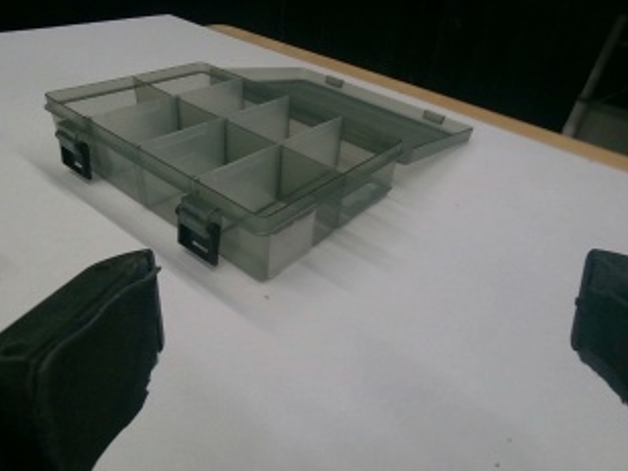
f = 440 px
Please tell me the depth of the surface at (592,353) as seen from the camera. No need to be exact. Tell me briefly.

Depth: 8 cm.

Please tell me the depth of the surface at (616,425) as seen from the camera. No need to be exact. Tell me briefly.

Depth: 18 cm.

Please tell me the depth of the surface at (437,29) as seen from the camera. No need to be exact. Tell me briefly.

Depth: 155 cm.

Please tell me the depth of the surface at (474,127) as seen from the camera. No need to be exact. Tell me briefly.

Depth: 43 cm.

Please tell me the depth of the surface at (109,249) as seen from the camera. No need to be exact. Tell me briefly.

Depth: 24 cm.

